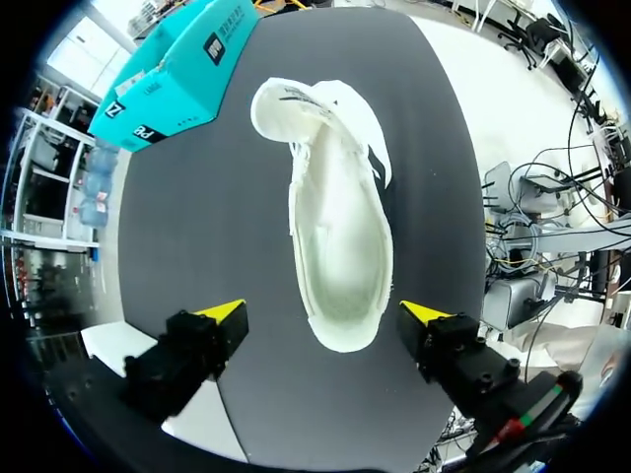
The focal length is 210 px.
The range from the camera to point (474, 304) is 0.21m.
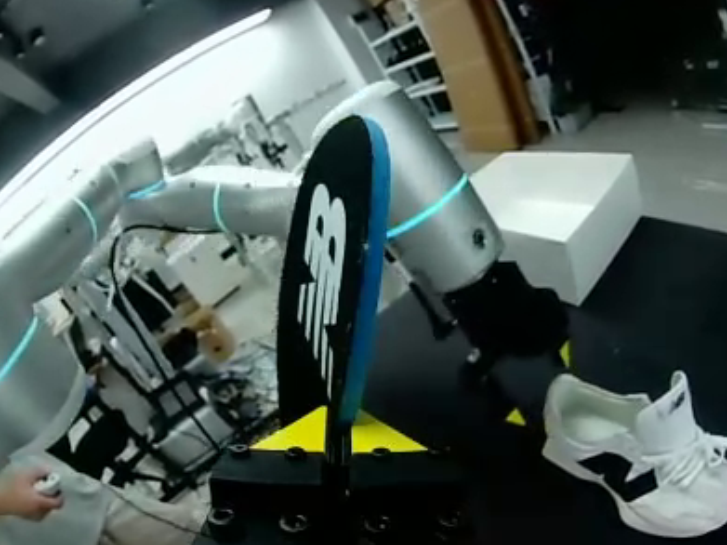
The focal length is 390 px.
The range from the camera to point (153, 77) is 3.73m.
